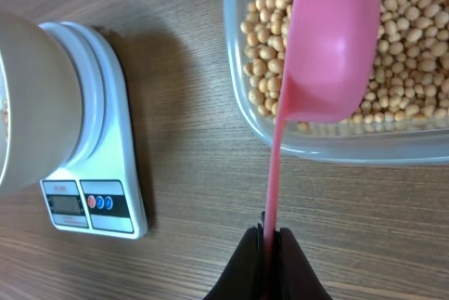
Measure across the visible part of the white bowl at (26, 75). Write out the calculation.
Actual size ≈ 13.1 cm
Edge pixels: (28, 21), (28, 185)
Size in the image = 185 − 21 = 164 px
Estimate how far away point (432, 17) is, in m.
0.148
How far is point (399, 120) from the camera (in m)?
0.154
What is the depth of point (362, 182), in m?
0.200
